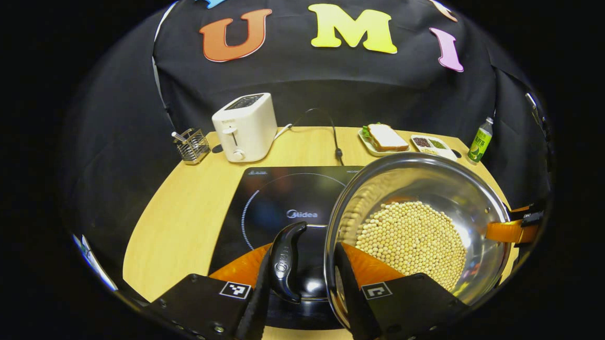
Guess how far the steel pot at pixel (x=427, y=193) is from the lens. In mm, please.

187 millimetres

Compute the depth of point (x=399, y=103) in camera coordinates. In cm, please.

55.1 centimetres

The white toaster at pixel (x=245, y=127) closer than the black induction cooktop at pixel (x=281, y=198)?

No

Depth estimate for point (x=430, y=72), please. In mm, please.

419 millimetres

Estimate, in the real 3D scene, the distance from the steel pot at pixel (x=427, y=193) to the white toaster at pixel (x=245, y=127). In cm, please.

38.0 centimetres

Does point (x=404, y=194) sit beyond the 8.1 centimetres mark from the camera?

Yes

